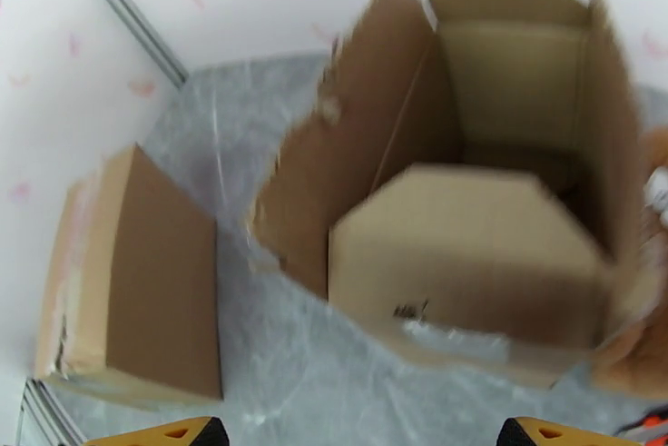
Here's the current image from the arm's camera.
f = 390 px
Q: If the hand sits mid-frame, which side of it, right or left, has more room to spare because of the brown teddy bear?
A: Left.
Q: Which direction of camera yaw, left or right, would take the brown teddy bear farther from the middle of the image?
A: Left.
